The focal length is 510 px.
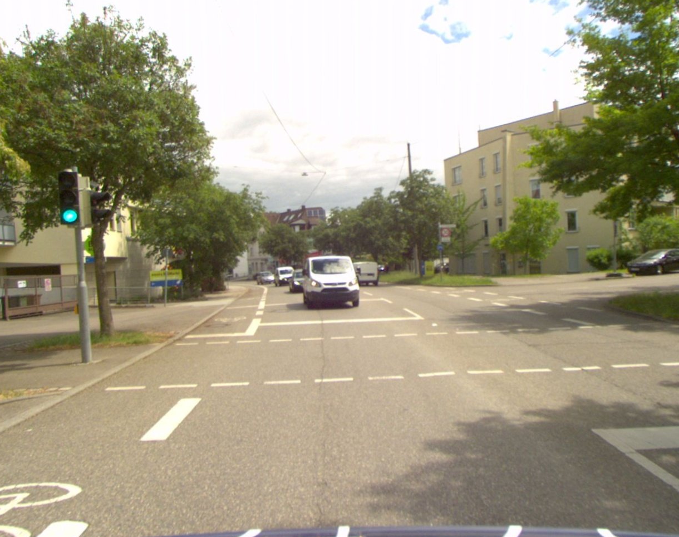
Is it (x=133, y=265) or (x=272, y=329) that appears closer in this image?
(x=272, y=329)

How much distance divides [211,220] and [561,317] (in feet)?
75.1

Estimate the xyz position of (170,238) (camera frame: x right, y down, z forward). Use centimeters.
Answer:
(-1093, -194, 3296)

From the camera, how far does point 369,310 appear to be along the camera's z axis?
1887cm

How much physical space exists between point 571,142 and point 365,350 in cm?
924

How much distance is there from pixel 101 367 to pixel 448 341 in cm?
686

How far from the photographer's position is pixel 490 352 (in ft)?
30.8

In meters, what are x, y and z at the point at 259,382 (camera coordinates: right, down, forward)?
(-1.19, 1.71, 7.57)

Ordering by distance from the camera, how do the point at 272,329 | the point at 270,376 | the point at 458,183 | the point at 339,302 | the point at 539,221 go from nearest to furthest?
1. the point at 270,376
2. the point at 272,329
3. the point at 339,302
4. the point at 539,221
5. the point at 458,183

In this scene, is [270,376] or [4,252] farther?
[4,252]

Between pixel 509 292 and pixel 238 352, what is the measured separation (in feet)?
57.6

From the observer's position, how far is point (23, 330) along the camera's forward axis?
668 inches

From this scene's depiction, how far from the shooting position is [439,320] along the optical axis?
14904mm

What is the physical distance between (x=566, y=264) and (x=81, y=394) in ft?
135

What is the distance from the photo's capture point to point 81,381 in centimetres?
786

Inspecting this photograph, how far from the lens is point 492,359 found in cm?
880

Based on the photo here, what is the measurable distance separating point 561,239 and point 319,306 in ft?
93.7

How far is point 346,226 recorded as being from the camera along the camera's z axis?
2361 inches

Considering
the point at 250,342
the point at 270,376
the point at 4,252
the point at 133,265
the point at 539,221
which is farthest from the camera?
the point at 539,221

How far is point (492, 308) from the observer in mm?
17539

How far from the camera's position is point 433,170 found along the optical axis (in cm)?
3830

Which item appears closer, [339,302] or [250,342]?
[250,342]

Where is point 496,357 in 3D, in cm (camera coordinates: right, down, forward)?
(280, 159, 893)
